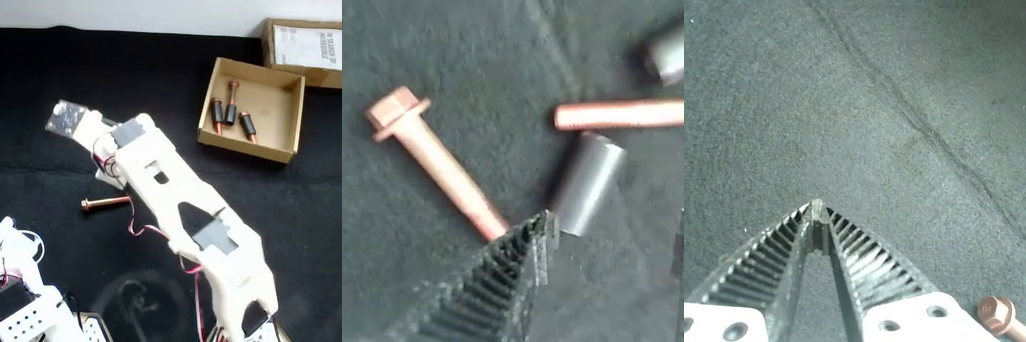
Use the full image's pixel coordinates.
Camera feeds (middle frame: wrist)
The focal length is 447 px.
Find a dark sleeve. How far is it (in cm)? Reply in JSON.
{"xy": [588, 183], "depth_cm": 17.8}
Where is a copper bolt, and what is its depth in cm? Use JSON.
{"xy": [436, 161], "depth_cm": 16.6}
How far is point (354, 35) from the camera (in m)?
0.17
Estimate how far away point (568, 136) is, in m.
0.19
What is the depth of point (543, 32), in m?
0.18
